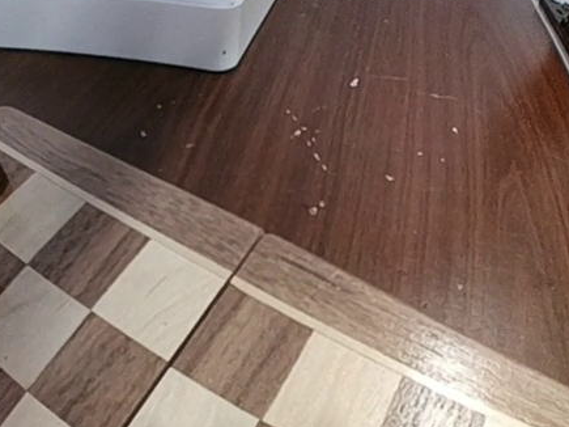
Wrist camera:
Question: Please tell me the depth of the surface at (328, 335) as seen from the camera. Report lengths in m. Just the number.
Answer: 0.123

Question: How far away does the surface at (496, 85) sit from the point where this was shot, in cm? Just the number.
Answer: 27.6

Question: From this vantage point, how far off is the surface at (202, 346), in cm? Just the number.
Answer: 11.6

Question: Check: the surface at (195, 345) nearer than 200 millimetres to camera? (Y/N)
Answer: Y

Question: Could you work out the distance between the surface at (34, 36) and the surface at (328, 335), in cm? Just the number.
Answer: 25.6

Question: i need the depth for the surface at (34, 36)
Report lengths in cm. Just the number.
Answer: 23.7

